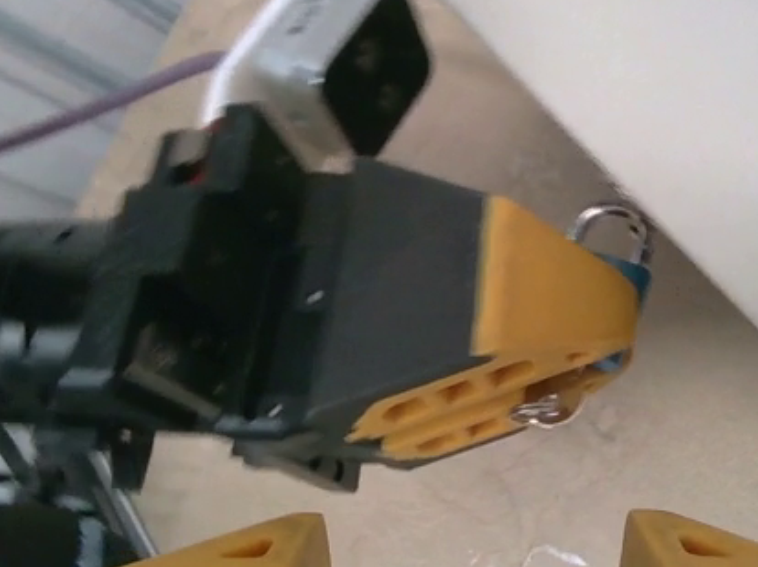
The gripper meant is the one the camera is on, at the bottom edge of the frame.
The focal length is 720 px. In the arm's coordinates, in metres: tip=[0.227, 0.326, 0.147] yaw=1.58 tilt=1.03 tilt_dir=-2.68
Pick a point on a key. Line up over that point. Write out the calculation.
Key: pixel (541, 406)
Spot straight below the gripper: (616, 560)
Gap right in the image ~ -0.027 m
Gap up in the image ~ 0.035 m
Image right, in the arm's axes = (cos(yaw), sin(yaw)) = (cos(1.58), sin(1.58)) = (-0.009, 1.000)
Image up, in the arm's axes = (-sin(yaw), cos(yaw)) = (-1.000, -0.009)
Move = gap right * image right + gap up * image up = -0.027 * (-0.009, 1.000) + 0.035 * (-1.000, -0.009) = (-0.035, -0.027) m
Goal = tip + move = (0.227, 0.326) + (-0.035, -0.027) = (0.192, 0.299) m
Length of the move = sqrt((-0.035)**2 + (-0.027)**2) = 0.044 m
Lined up already (within 0.02 m)? 0.044 >= 0.02, so no
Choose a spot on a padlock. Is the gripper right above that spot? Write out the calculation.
Padlock: pixel (638, 273)
Spot straight below the gripper: (616, 560)
Gap right in the image ~ -0.002 m
Gap up in the image ~ 0.066 m
Image right, in the arm's axes = (cos(yaw), sin(yaw)) = (cos(1.58), sin(1.58)) = (-0.009, 1.000)
Image up, in the arm's axes = (-sin(yaw), cos(yaw)) = (-1.000, -0.009)
Move = gap right * image right + gap up * image up = -0.002 * (-0.009, 1.000) + 0.066 * (-1.000, -0.009) = (-0.066, -0.003) m
Goal = tip + move = (0.227, 0.326) + (-0.066, -0.003) = (0.161, 0.323) m
Length of the move = sqrt((-0.066)**2 + (-0.003)**2) = 0.066 m
Lined up (within 0.02 m)? 0.066 >= 0.02, so no
